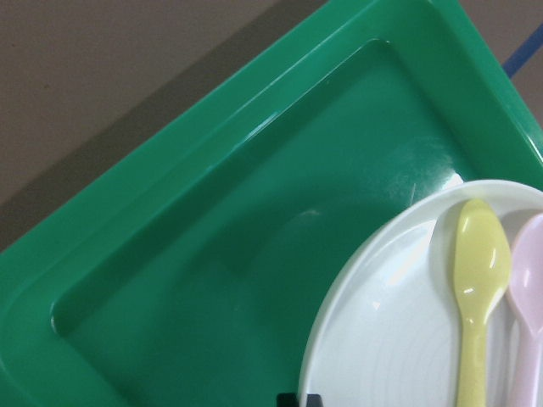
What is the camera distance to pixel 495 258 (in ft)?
0.581

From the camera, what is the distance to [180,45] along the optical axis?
7.35 inches

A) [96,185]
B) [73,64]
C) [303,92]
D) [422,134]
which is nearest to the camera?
[96,185]

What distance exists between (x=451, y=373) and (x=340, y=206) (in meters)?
0.093

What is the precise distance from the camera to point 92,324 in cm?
17.0

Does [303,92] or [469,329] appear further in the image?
[303,92]

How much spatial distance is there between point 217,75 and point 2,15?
0.093 m

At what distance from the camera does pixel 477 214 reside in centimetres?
17.6

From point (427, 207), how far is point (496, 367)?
0.088 m

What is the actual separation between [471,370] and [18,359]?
0.634 ft

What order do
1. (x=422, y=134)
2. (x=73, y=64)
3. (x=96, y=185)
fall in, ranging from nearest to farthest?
(x=96, y=185)
(x=73, y=64)
(x=422, y=134)

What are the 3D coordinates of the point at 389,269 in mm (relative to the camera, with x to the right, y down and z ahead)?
(50, 27, 166)

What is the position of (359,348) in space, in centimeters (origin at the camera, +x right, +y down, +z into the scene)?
(3.6, 5.9, 16.0)

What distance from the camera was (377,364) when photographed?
0.164 meters

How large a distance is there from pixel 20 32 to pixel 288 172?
0.434 feet

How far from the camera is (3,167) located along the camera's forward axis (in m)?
0.163

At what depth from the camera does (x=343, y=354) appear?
0.157 metres

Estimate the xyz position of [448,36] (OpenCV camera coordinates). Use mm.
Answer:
(91, -86, 201)

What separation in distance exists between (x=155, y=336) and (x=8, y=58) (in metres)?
0.135

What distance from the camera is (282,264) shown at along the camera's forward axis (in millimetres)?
196

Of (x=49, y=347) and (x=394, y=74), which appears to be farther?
(x=394, y=74)

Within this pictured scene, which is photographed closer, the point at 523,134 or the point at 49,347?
the point at 49,347

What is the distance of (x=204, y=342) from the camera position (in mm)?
183
